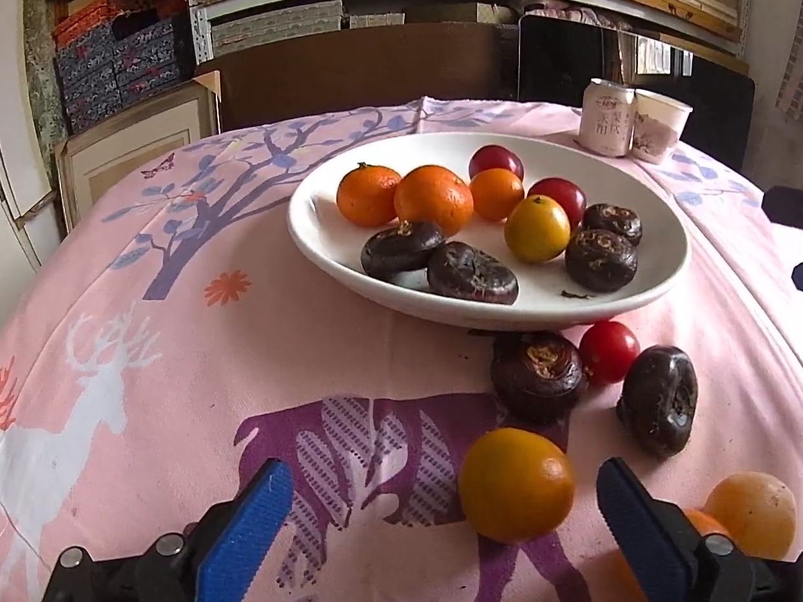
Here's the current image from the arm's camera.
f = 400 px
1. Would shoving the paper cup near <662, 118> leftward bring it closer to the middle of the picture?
Yes.
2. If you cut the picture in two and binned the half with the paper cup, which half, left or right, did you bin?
Right.
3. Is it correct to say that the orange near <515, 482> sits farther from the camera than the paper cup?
No.
